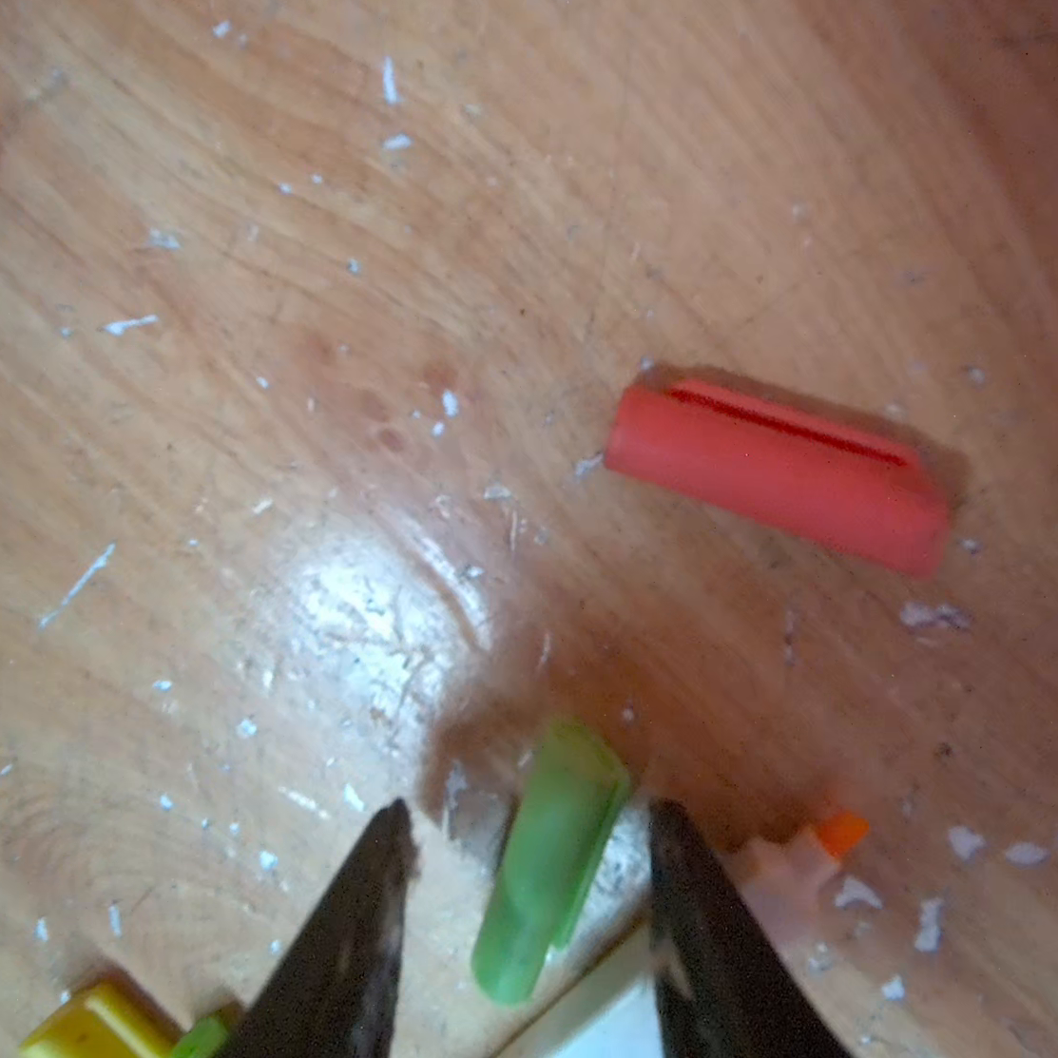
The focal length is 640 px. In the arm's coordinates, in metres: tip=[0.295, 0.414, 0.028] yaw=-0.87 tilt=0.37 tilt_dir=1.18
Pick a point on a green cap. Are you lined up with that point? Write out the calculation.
Green cap: pixel (551, 858)
Spot straight below the gripper: (522, 838)
Error right in the image ≈ 0.004 m
Error up in the image ≈ -0.002 m
Image right, in the arm's axes = (cos(yaw), sin(yaw)) = (cos(-0.87), sin(-0.87)) = (0.645, -0.764)
Image up, in the arm's axes = (-sin(yaw), cos(yaw)) = (0.764, 0.645)
Move = error right · image right + error up · image up = 0.004 · (0.645, -0.764) + (-0.002) · (0.764, 0.645) = (0.001, -0.004) m
Goal = tip + move = (0.295, 0.414) + (0.001, -0.004) = (0.296, 0.410) m
Distance to move = √(0.001² + (-0.004)²) = 0.004 m
Lined up (within 0.02 m)? 0.004 < 0.02, so yes
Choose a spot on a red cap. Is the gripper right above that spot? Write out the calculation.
Red cap: pixel (783, 475)
Spot straight below the gripper: (522, 838)
Error right in the image ≈ 0.034 m
Error up in the image ≈ 0.051 m
Image right, in the arm's axes = (cos(yaw), sin(yaw)) = (cos(-0.87), sin(-0.87)) = (0.645, -0.764)
Image up, in the arm's axes = (-sin(yaw), cos(yaw)) = (0.764, 0.645)
Move = error right · image right + error up · image up = 0.034 · (0.645, -0.764) + 0.051 · (0.764, 0.645) = (0.061, 0.007) m
Goal = tip + move = (0.295, 0.414) + (0.061, 0.007) = (0.356, 0.421) m
Distance to move = √(0.061² + 0.007²) = 0.061 m
Lined up (within 0.02 m)? 0.061 ≥ 0.02, so no
